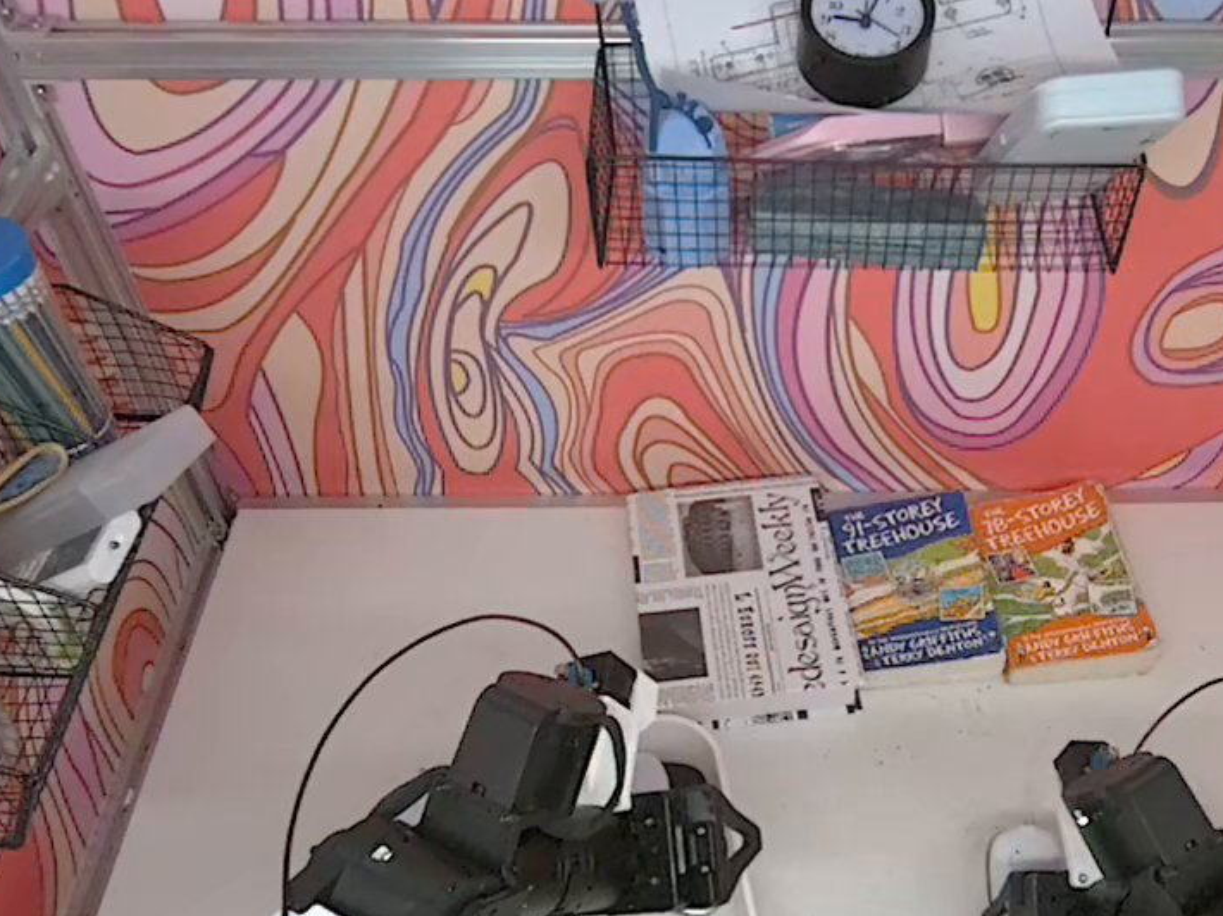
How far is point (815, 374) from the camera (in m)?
1.162
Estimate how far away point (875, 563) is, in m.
1.147
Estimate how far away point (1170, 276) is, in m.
1.096
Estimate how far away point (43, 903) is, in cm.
98.7
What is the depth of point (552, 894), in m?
0.639
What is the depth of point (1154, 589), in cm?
116.1
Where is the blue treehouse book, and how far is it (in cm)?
(913, 570), 114.1 cm
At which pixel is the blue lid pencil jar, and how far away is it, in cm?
(30, 365), 74.9 cm
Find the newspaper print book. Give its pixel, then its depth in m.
(743, 615), 1.089 m
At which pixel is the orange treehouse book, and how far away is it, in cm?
(1061, 601), 111.5 cm
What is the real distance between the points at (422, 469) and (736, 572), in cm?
34.4
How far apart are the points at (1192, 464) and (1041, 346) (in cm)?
22.0
